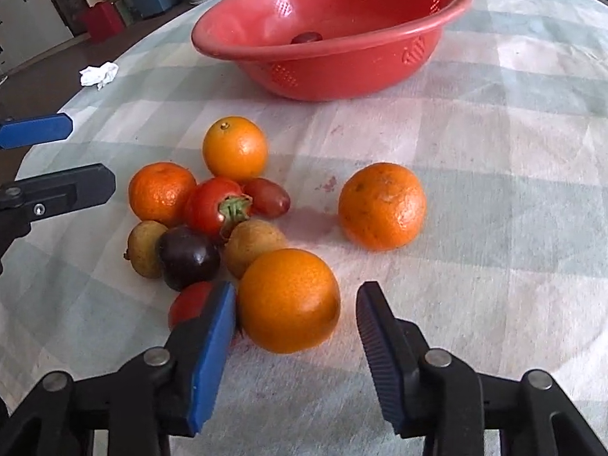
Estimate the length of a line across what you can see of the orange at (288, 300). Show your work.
Actual size ≈ 3.7 cm
Opposite edges: (288, 248), (288, 352)
Apparent size = 352 - 248 = 104 px
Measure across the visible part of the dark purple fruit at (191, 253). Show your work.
Actual size ≈ 2.6 cm
Opposite edges: (160, 265), (215, 245)
Apparent size = √((215 - 160)² + (265 - 245)²) = 59 px
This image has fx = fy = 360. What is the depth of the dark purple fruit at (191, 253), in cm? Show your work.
Depth = focal length · actual size / apparent size = 360 · 2.6 / 59 = 15.9 cm
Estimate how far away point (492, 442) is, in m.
0.089
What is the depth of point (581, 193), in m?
0.137
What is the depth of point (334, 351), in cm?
13.1
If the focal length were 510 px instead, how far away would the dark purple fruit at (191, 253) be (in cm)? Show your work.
Depth = focal length · actual size / apparent size = 510 · 2.6 / 59 = 22.5 cm
